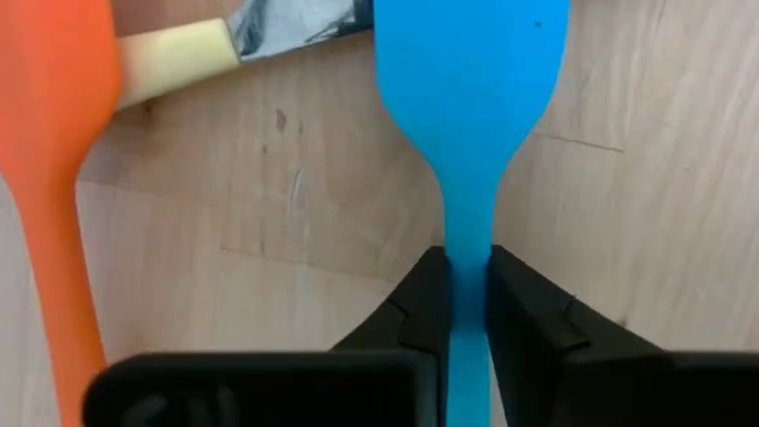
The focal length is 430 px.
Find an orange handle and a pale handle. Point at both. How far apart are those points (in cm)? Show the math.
Orange handle: pixel (47, 204), depth ~ 8.7 cm
Pale handle: pixel (171, 58), depth ~ 8.8 cm
Gap in the image plane ~ 3.9 cm
Depth gap = 8.8 - 8.7 = 0.1 cm
Total distance = sqrt(gap in the image plane**2 + depth gap**2) = sqrt(3.9**2 + 0.1**2) = 3.9 cm
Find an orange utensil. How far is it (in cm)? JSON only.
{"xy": [55, 71], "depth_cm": 7.9}
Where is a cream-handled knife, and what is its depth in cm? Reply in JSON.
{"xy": [307, 2], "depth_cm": 8.7}
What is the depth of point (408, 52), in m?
0.084
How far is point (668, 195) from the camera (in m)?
0.109
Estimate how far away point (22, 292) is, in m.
0.107
